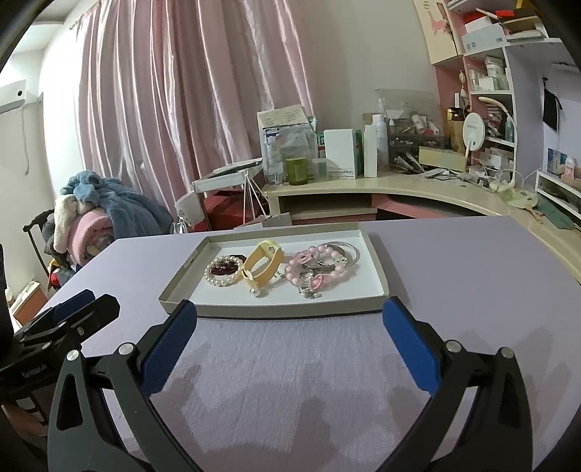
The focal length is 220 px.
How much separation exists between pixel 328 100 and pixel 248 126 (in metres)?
0.414

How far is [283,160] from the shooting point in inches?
31.01

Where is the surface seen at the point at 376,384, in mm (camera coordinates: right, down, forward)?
(78, 134, 158)

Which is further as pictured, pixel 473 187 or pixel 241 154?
pixel 241 154

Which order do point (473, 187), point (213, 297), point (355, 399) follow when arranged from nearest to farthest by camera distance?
1. point (355, 399)
2. point (213, 297)
3. point (473, 187)

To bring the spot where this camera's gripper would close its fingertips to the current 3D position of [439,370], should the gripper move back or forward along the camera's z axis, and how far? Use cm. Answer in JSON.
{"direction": "back", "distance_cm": 7.5}

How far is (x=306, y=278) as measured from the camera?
307mm

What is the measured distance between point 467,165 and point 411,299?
0.853 metres

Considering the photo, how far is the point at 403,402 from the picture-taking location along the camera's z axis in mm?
134

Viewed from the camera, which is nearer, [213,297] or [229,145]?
[213,297]

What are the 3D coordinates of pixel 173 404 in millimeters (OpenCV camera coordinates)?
(-117, 169, 154)

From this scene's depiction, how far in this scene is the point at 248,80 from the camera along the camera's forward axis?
92.1 centimetres

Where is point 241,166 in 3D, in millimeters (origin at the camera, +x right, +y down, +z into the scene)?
(-181, -258, 791)

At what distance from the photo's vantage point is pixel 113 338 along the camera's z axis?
230 mm

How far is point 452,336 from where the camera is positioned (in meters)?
0.176

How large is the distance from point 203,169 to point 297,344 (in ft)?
3.538

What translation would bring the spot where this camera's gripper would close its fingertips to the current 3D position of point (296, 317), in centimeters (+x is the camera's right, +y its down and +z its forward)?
(0.7, 5.7, 11.7)

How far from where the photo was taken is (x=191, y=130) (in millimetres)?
971

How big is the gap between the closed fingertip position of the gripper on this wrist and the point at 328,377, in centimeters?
11.1

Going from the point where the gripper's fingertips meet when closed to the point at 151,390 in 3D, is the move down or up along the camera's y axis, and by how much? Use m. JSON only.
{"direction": "down", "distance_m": 0.020}

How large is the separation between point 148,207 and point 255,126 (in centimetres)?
76.1

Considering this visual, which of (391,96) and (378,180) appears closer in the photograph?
(378,180)

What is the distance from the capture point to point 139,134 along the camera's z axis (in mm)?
987

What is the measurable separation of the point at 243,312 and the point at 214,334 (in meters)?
0.048

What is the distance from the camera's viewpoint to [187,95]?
891mm

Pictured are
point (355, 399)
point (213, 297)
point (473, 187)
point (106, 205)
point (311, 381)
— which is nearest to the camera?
point (355, 399)

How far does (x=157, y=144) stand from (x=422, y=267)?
131.9 cm
